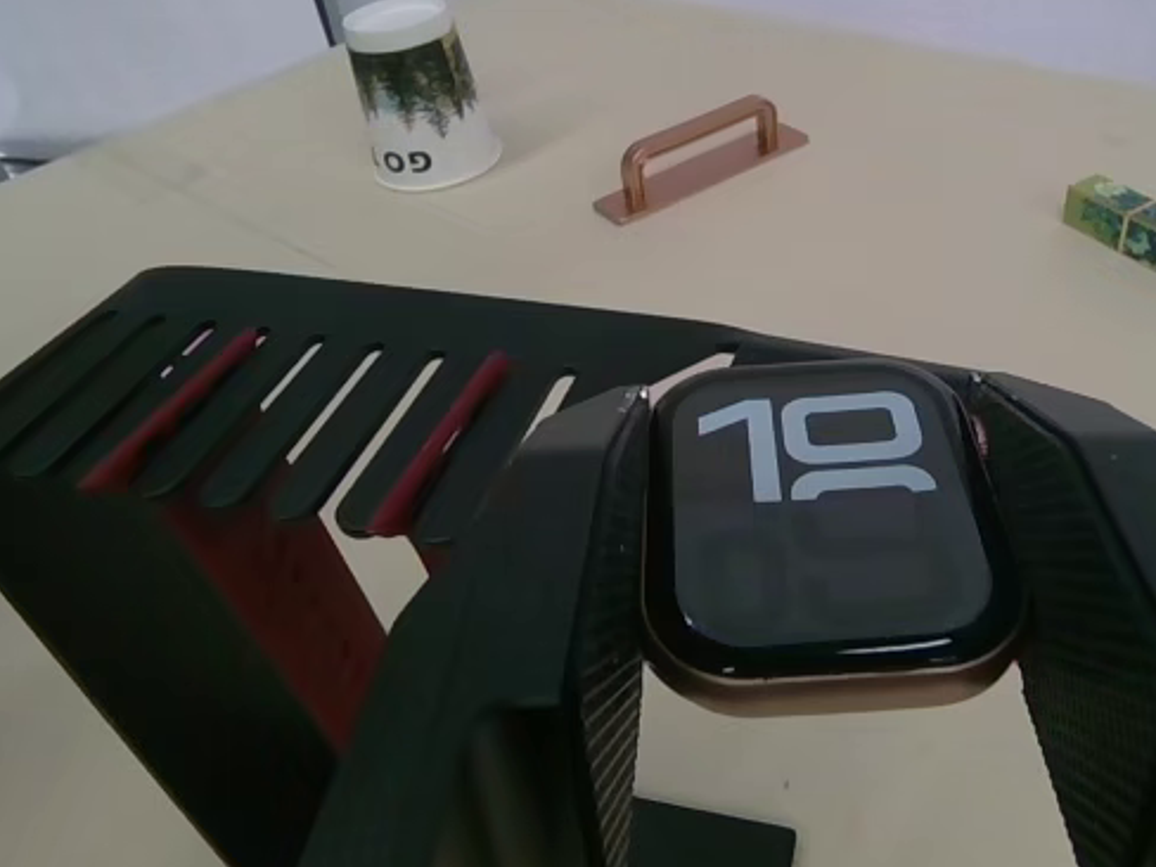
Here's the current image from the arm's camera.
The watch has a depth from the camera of 8.1 cm.
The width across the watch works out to 3.2 cm.
